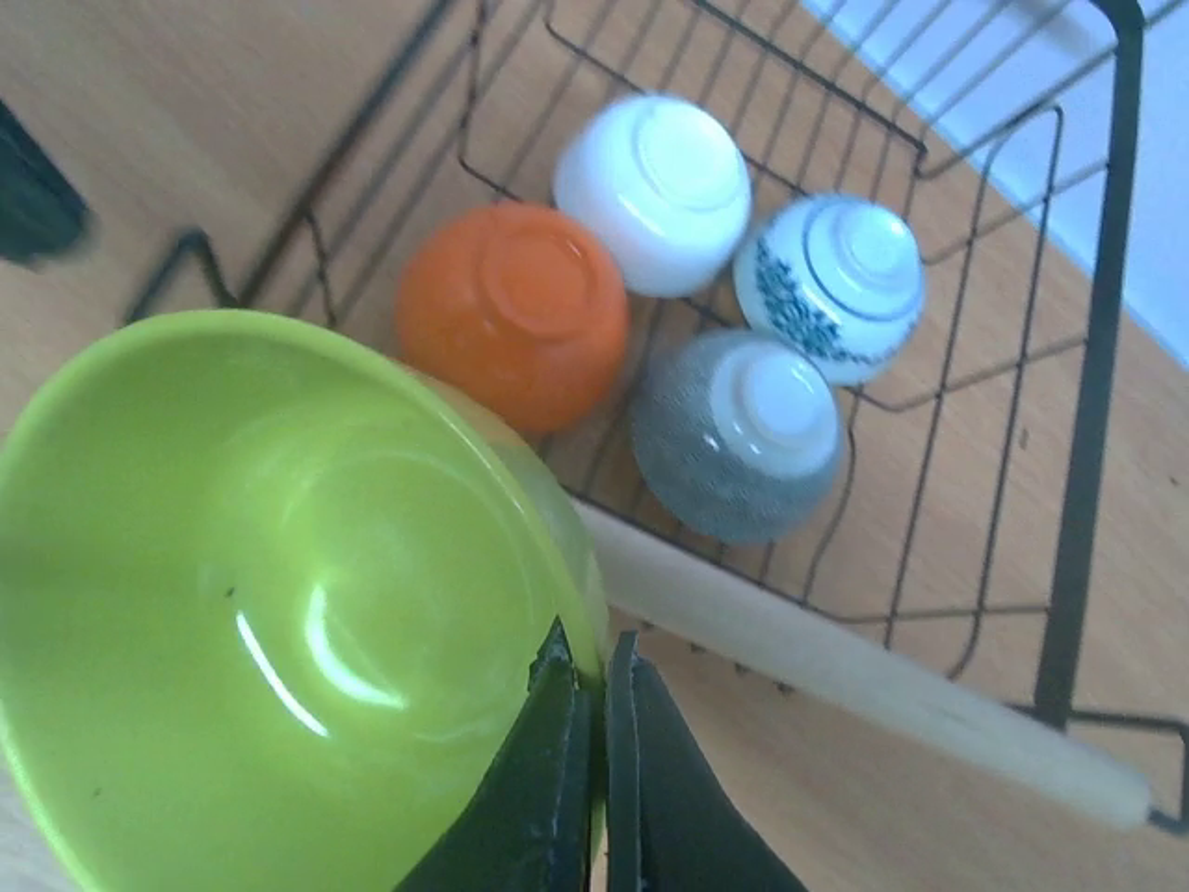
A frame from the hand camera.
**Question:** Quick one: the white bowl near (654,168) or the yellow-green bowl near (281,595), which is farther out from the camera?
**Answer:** the white bowl

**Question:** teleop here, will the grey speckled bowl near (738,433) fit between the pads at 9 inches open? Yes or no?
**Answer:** yes

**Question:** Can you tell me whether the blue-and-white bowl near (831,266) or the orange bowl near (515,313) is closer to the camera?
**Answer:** the orange bowl

